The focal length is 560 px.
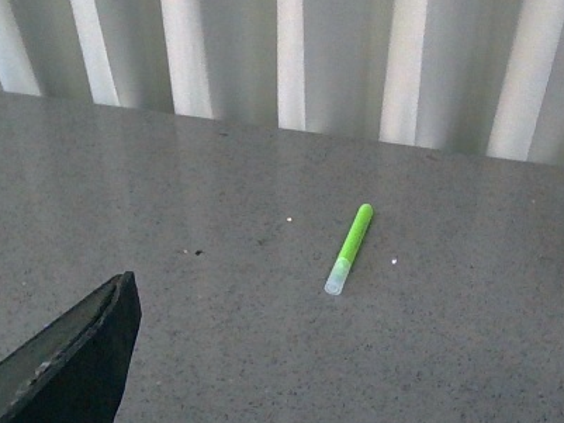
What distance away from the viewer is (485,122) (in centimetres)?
72.0

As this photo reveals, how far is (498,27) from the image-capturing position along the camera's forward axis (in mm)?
641

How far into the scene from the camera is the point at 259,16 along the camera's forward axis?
709 millimetres

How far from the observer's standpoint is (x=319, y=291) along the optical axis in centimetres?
51.0

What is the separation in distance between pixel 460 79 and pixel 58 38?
1.900 feet

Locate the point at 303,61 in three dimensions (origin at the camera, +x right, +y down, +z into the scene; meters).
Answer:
(0.027, -0.189, 0.697)

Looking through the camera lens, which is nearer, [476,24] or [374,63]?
[476,24]

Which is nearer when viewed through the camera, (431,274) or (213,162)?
(431,274)

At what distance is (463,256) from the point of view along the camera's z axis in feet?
1.805

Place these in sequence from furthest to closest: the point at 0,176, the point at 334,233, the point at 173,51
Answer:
the point at 173,51 > the point at 0,176 > the point at 334,233

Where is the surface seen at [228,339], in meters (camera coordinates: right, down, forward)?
(-0.043, 0.103, 0.463)

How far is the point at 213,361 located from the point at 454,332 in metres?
0.200

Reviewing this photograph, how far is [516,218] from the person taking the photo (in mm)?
606

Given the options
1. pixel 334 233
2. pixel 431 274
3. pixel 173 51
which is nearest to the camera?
pixel 431 274

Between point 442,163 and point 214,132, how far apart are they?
305mm

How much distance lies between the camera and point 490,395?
16.45 inches

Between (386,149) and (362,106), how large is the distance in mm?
72

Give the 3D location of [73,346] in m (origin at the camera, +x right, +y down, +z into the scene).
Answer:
(-0.029, 0.019, 0.080)

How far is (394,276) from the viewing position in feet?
1.726

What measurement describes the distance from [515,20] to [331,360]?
0.449m

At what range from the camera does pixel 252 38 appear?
73.4 cm

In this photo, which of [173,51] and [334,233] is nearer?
[334,233]

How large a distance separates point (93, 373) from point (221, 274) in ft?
1.459
